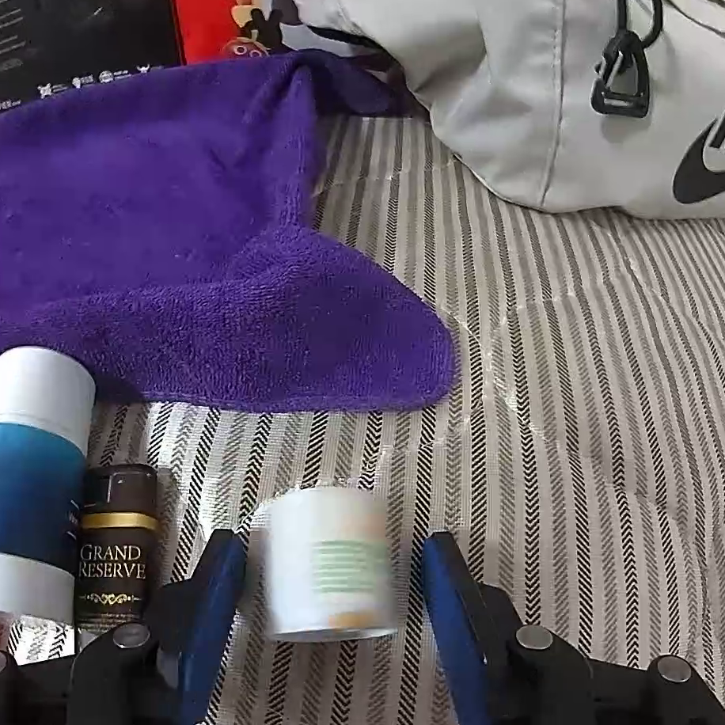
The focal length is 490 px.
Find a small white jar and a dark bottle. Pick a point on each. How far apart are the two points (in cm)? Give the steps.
Small white jar: pixel (328, 566), depth ≈ 10.5 cm
Dark bottle: pixel (117, 554), depth ≈ 11.4 cm
Gap in the image plane ≈ 5.5 cm
Depth gap = 11.4 − 10.5 = 0.9 cm
Total distance = √(gap in the image plane² + depth gap²) = √(5.5² + 0.9²) = 5.6 cm
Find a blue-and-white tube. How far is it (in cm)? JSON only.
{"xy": [22, 499], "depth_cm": 10.2}
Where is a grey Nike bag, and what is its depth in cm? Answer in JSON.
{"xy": [600, 63], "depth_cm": 12.8}
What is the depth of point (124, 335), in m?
0.127
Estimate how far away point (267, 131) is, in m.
0.217
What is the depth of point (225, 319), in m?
0.122
